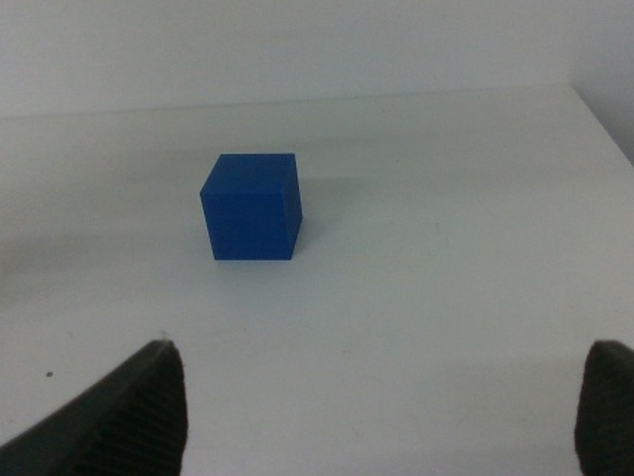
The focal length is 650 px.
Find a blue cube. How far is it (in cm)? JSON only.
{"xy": [249, 194], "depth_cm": 38.3}
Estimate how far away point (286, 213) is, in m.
0.394
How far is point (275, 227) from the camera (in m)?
0.397
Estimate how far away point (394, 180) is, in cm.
48.8
